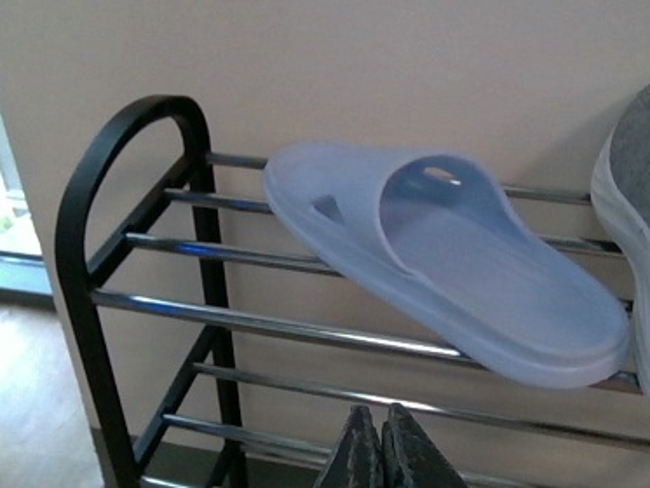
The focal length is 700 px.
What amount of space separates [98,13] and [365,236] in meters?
0.296

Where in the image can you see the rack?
[115, 176]

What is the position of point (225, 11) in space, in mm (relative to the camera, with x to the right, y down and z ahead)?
(-70, -164, 494)

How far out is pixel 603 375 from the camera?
0.315 meters

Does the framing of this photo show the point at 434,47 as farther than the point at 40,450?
No

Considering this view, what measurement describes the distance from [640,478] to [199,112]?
51.3cm

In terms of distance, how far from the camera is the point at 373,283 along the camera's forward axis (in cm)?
36.8

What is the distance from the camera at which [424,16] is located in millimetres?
465

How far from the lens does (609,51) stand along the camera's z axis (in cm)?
44.9

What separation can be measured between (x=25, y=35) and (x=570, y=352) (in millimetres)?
468

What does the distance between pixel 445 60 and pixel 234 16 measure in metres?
0.151

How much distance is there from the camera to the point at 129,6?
0.510 meters

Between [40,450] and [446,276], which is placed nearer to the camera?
[446,276]

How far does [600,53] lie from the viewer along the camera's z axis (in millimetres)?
451

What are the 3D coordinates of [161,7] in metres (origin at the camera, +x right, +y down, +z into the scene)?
(-0.118, -0.170, 0.504)

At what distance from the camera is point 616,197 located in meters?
0.390

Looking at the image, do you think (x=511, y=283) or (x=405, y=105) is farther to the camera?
(x=405, y=105)

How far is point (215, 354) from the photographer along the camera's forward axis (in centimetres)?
63.0
